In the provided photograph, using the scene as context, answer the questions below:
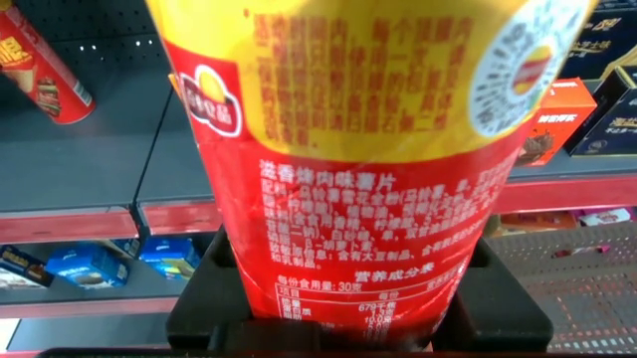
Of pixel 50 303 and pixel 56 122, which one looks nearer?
pixel 56 122

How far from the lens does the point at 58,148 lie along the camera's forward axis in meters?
0.484

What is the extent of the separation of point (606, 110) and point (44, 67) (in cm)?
67.9

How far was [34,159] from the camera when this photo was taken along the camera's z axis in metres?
0.477

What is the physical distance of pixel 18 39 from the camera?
380mm

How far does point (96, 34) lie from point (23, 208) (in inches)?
11.61

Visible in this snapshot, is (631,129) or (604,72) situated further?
(604,72)

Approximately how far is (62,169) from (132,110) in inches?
5.08

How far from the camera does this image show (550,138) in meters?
0.379

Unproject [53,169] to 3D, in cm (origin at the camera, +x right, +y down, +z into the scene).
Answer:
(-37.8, -1.6, 46.1)

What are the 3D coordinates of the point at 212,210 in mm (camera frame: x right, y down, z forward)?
(-138, 40, 429)

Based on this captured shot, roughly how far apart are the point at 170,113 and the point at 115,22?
17.5 centimetres

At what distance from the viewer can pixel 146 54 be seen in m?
0.549

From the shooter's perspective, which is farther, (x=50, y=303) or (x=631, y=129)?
(x=50, y=303)

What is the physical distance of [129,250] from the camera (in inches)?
30.65

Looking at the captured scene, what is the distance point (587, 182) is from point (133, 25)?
0.681 meters

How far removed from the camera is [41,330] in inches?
42.88

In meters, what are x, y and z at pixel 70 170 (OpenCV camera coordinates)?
(-0.349, -0.014, 0.456)

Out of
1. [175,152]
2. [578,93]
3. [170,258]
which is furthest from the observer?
[170,258]

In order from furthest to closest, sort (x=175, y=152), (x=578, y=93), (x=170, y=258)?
1. (x=170, y=258)
2. (x=175, y=152)
3. (x=578, y=93)

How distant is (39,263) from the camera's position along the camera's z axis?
2.559 ft

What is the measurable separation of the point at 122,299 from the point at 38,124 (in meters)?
0.450

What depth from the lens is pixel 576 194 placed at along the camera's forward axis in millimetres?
414
